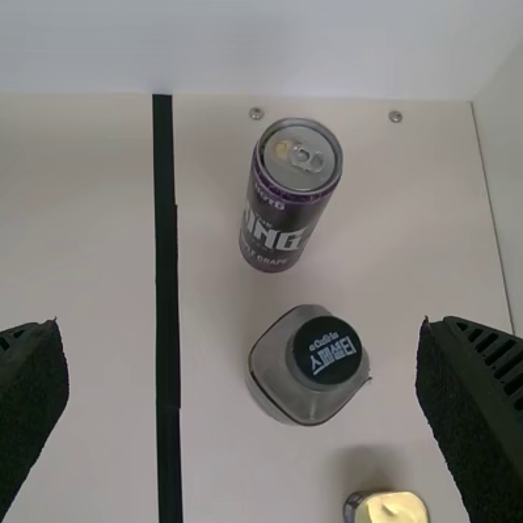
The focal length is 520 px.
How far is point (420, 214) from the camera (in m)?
0.491
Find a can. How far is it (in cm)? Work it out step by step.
Location: (296, 157)
Edge pixels: (249, 176), (321, 213)
Size in the image = sqrt((321 - 249)^2 + (213 - 176)^2) = 81 px
Actual size: about 5.3 cm
Distance = focal length * actual size / size in the image = 520 * 5.3 / 81 = 34.0 cm
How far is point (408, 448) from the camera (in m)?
0.432
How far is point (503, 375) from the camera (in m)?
0.092
